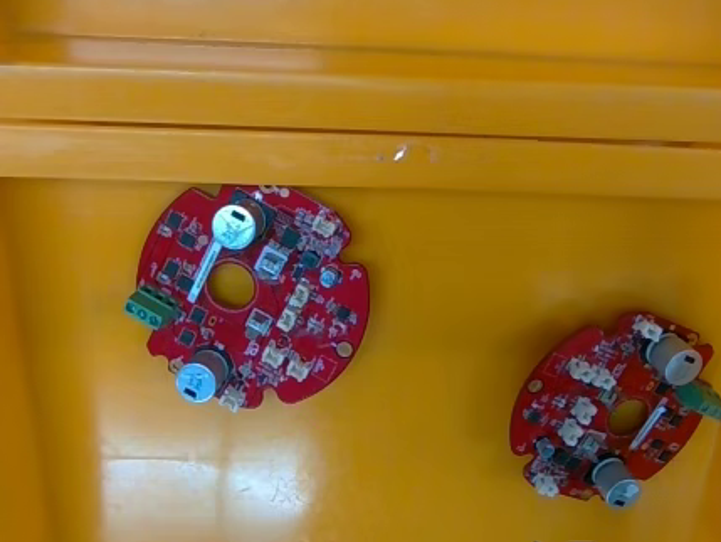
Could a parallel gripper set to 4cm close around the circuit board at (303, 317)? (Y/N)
N
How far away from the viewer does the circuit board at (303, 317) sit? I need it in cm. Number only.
25.5
